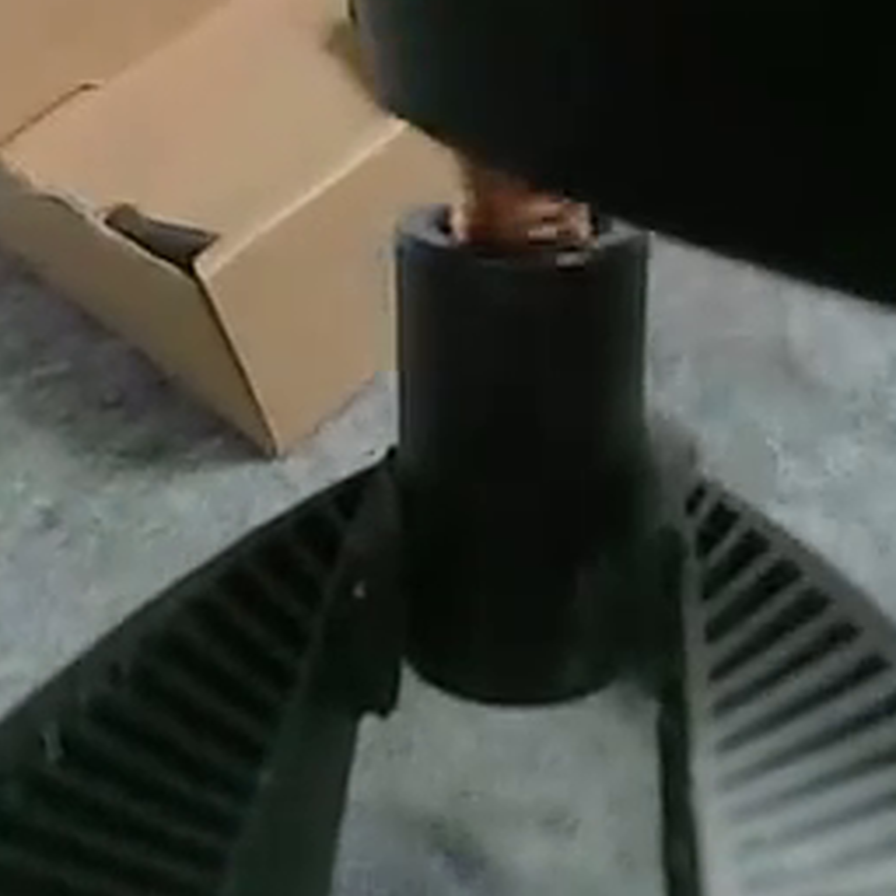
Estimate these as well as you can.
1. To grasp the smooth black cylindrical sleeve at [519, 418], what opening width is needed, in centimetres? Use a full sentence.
A grasp on the smooth black cylindrical sleeve at [519, 418] requires a jaw opening of about 1.9 centimetres.
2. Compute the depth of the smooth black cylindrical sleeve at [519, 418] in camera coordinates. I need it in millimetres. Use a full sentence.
From the viewpoint of this photo, the smooth black cylindrical sleeve at [519, 418] is 111 millimetres away.
